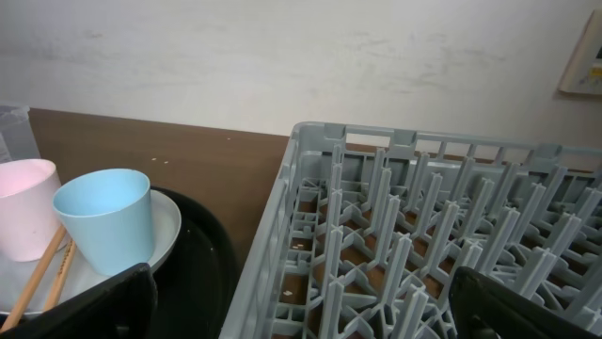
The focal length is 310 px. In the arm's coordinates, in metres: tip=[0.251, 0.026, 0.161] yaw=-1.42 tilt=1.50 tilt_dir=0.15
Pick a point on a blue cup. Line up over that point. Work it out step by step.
Blue cup: pixel (101, 202)
Where the gripper would land: below the image
Gap right in the image ≈ -0.196 m
Gap up in the image ≈ 0.184 m
Image right, in the arm's axes = (cos(yaw), sin(yaw)) = (cos(-1.42), sin(-1.42)) = (0.150, -0.989)
Image up, in the arm's axes = (-sin(yaw), cos(yaw)) = (0.989, 0.150)
Move = gap right × image right + gap up × image up = -0.196 × (0.150, -0.989) + 0.184 × (0.989, 0.150) = (0.153, 0.221) m
Goal = tip + move = (0.251, 0.026) + (0.153, 0.221) = (0.404, 0.247) m
Length of the move = √(0.153² + 0.221²) = 0.269 m
Lined up already (within 0.02 m)? 0.269 ≥ 0.02, so no
